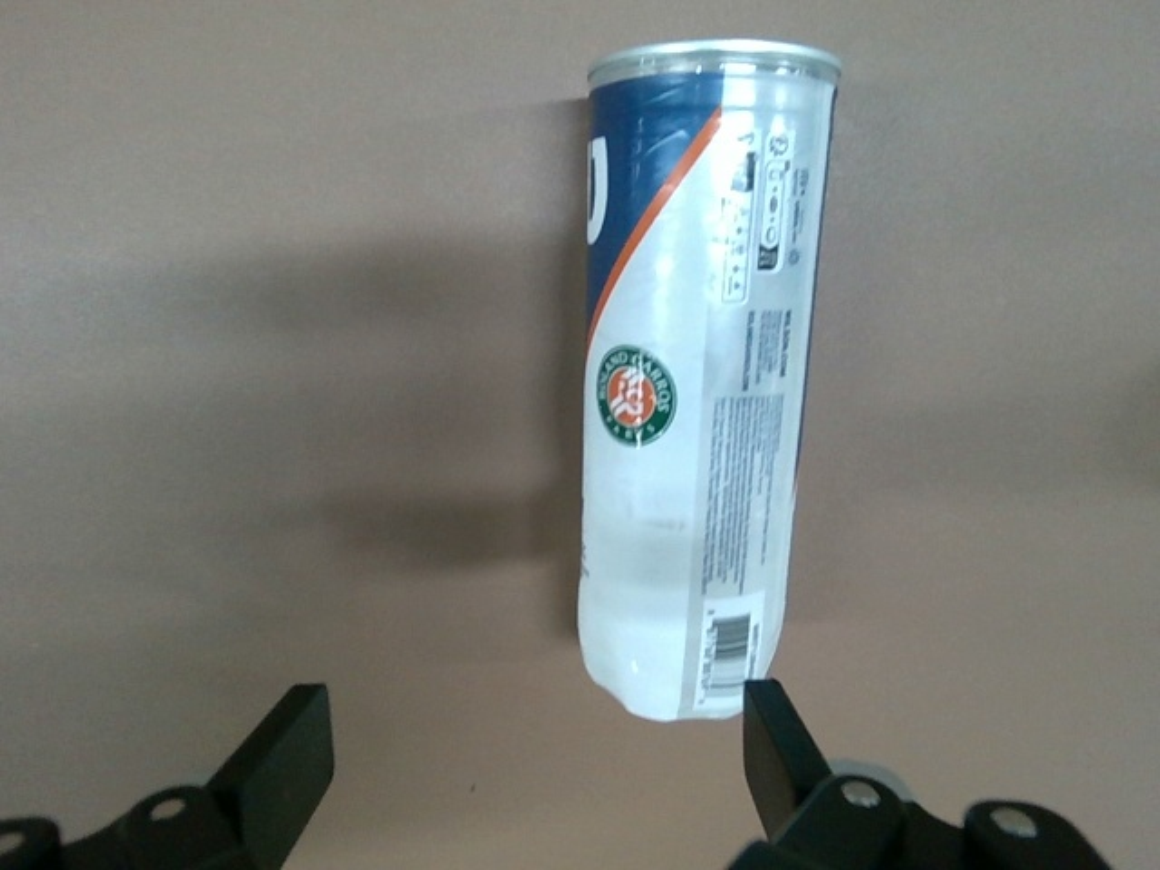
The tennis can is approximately 0.07 metres in width.
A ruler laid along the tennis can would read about 0.21 metres.
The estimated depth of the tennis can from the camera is 0.20 metres.
